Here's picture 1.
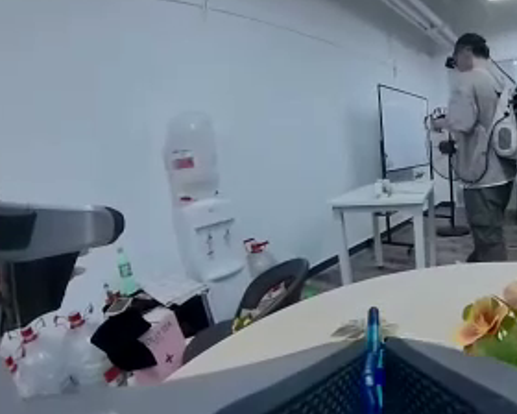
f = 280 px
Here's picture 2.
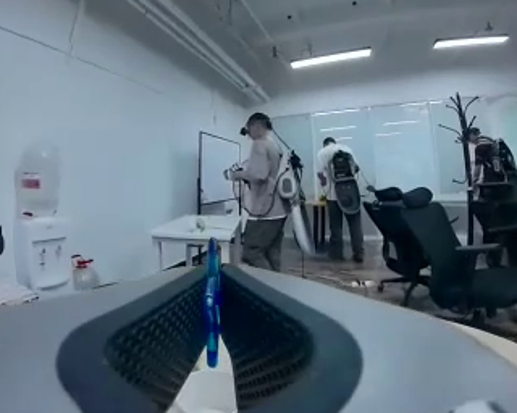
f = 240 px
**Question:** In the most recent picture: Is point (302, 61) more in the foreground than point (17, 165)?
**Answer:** no

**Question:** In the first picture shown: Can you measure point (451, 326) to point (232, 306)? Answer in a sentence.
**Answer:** The vector from point (451, 326) to point (232, 306) has a length of 151.0 cm.

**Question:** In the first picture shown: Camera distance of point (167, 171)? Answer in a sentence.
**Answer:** The distance from the camera to point (167, 171) is 179.2 cm.

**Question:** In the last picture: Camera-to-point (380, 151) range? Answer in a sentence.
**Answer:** The range from the camera to point (380, 151) is 414.1 cm.

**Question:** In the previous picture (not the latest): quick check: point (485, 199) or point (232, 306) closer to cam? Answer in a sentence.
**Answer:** Point (485, 199) and point (232, 306) differ in depth, and the closer of them is point (485, 199).

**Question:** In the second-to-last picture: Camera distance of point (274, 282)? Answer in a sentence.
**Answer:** The camera's distance to point (274, 282) comes out to 118.5 cm.

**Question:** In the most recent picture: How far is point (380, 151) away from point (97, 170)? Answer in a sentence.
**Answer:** Point (380, 151) and point (97, 170) are 431.3 cm apart.

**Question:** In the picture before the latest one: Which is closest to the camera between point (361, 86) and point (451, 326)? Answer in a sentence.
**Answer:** Checking point (361, 86) against point (451, 326), the one with less depth is point (451, 326).

